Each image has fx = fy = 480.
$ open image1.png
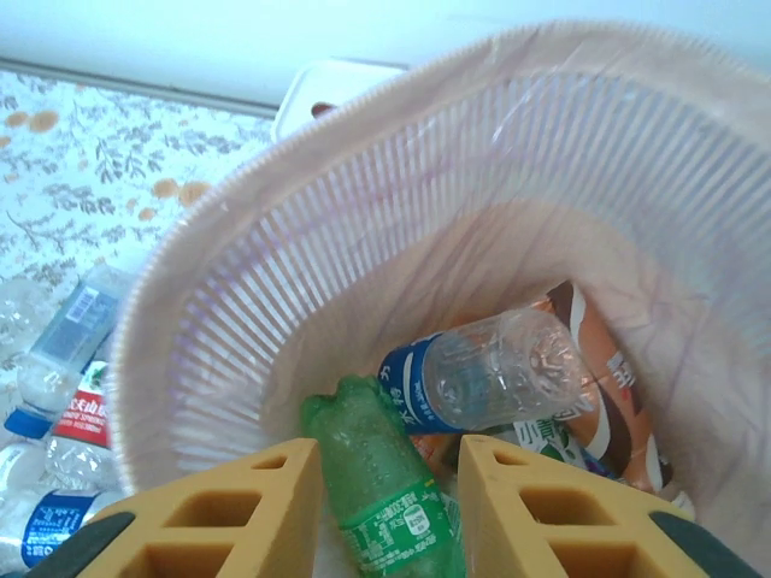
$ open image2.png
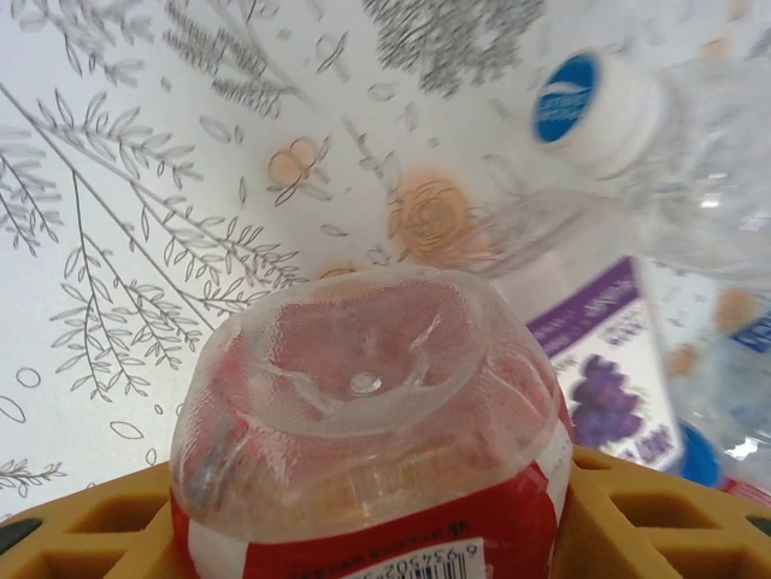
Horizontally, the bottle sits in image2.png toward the right.
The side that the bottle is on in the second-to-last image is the right.
